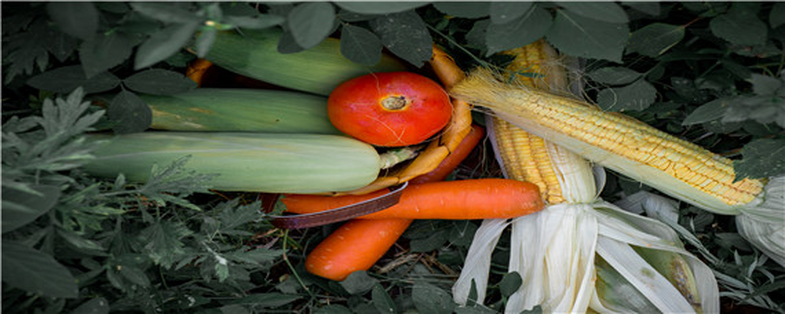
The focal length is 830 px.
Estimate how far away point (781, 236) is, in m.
0.492
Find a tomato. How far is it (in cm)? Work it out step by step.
Position in the image: (390, 108)
Opposite edges: (328, 108), (452, 109)
Apparent size = sqrt((452 - 328)^2 + (109 - 108)^2) = 124 px
Real size ≈ 7.2 cm
Depth = focal length * real size / apparent size = 830 * 7.2 / 124 = 48.2 cm
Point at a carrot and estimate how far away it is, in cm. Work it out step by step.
Position in the image: (442, 201)
Opposite edges: (285, 204), (539, 199)
Apparent size = sqrt((539 - 285)^2 + (204 - 199)^2) = 254 px
Real size ≈ 16.3 cm
Depth = focal length * real size / apparent size = 830 * 16.3 / 254 = 53.3 cm
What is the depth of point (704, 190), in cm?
49.4
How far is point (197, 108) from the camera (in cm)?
47.7
